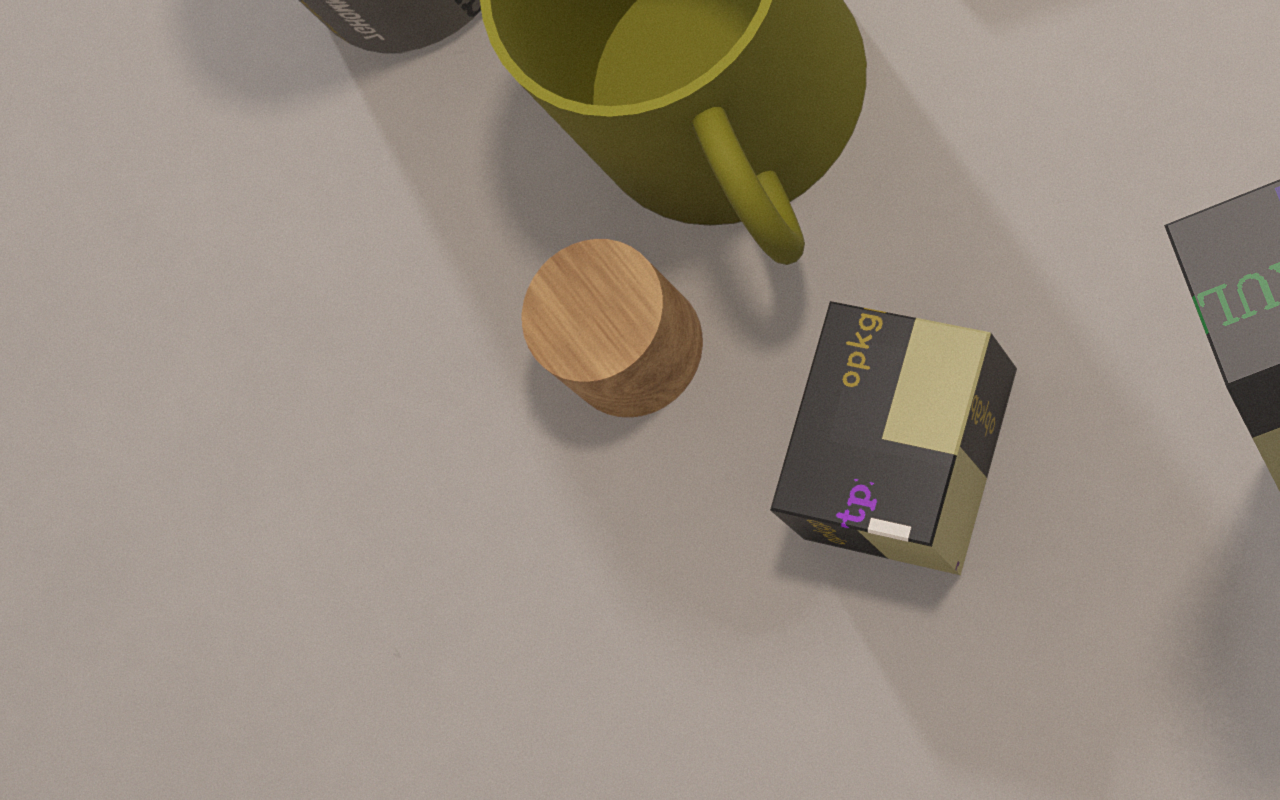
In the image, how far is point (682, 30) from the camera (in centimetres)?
92.5

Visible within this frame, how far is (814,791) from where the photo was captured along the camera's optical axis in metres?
0.85

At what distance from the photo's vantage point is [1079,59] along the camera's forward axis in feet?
2.90

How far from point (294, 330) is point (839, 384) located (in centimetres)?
19.6

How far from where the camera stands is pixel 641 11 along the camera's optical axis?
3.056 ft

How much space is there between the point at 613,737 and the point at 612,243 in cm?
14.4

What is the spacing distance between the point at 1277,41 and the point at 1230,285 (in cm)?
23.3

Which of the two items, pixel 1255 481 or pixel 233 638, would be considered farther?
pixel 233 638

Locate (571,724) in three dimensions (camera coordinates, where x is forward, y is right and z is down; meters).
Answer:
(0.878, -0.020, 0.095)

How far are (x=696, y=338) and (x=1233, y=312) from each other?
0.27 metres

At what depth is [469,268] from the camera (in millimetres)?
931

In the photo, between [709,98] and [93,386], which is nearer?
[709,98]

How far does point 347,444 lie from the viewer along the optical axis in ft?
3.04

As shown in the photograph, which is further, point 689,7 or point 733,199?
point 689,7

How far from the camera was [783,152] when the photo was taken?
87.3 centimetres

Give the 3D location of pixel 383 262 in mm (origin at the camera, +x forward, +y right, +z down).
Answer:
(941, -81, -43)

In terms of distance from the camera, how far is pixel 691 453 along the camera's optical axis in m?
0.89
